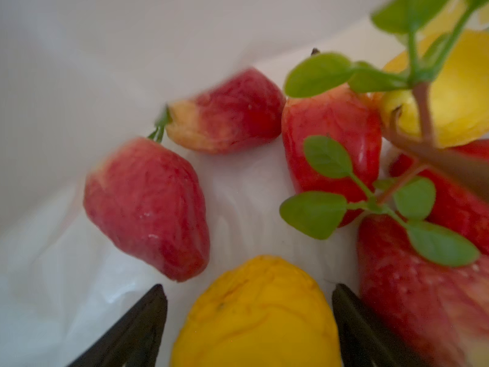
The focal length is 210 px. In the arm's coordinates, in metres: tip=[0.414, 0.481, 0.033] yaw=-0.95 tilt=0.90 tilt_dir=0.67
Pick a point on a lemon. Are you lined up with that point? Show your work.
Lemon: pixel (262, 319)
Where the gripper would land if lowered straight down: (246, 295)
Offset right in the picture ≈ 0.007 m
Offset up in the picture ≈ -0.004 m
Picture right, in the arm's axes = (cos(yaw), sin(yaw)) = (cos(-0.95), sin(-0.95)) = (0.582, -0.813)
Picture up, in the arm's axes = (-sin(yaw), cos(yaw)) = (0.813, 0.582)
Move = offset right · picture right + offset up · picture up = 0.007 · (0.582, -0.813) + (-0.004) · (0.813, 0.582) = (0.001, -0.008) m
New position = tip + move = (0.414, 0.481) + (0.001, -0.008) = (0.415, 0.473) m
Length of the move = √(0.001² + (-0.008)²) = 0.008 m
Lined up (within 0.02 m)? 0.008 < 0.02, so yes
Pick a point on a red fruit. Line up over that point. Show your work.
Red fruit: pixel (143, 196)
Where the gripper would land if lowered straight down: (246, 295)
Offset right in the picture ≈ -0.043 m
Offset up in the picture ≈ 0.037 m
Picture right, in the arm's axes = (cos(yaw), sin(yaw)) = (cos(-0.95), sin(-0.95)) = (0.582, -0.813)
Picture up, in the arm's axes = (-sin(yaw), cos(yaw)) = (0.813, 0.582)
Move = offset right · picture right + offset up · picture up = -0.043 · (0.582, -0.813) + 0.037 · (0.813, 0.582) = (0.005, 0.056) m
New position = tip + move = (0.414, 0.481) + (0.005, 0.056) = (0.419, 0.537) m
Length of the move = √(0.005² + 0.056²) = 0.056 m
Lined up before the move (within 0.02 m)? 0.056 ≥ 0.02, so no
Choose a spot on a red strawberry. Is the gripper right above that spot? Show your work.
Red strawberry: pixel (455, 207)
Where the gripper would land if lowered straight down: (246, 295)
Offset right in the picture ≈ 0.094 m
Offset up in the picture ≈ 0.034 m
Picture right, in the arm's axes = (cos(yaw), sin(yaw)) = (cos(-0.95), sin(-0.95)) = (0.582, -0.813)
Picture up, in the arm's axes = (-sin(yaw), cos(yaw)) = (0.813, 0.582)
Move = offset right · picture right + offset up · picture up = 0.094 · (0.582, -0.813) + 0.034 · (0.813, 0.582) = (0.082, -0.057) m
New position = tip + move = (0.414, 0.481) + (0.082, -0.057) = (0.496, 0.424) m
Length of the move = √(0.082² + (-0.057)²) = 0.100 m
Lined up (within 0.02 m)? 0.100 ≥ 0.02, so no
